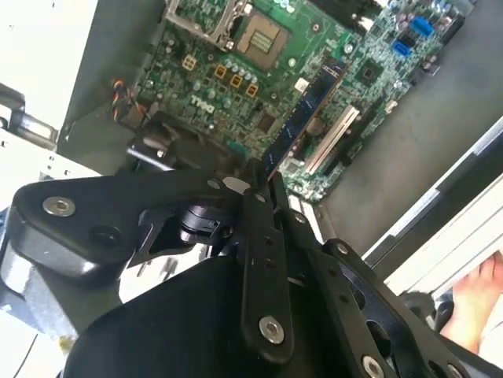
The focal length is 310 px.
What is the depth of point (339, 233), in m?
0.33
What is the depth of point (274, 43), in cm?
30.5
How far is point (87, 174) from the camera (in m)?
0.20
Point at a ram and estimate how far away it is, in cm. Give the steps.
Location: (310, 105)
Edge pixels: (265, 173), (338, 60)
Size in pixels = √((338 − 265)² + (173 − 60)²) = 135 px
Real size ≈ 6.0 cm
Depth = focal length × real size ÷ size in pixels = 310 × 6.0 ÷ 135 = 13.8 cm
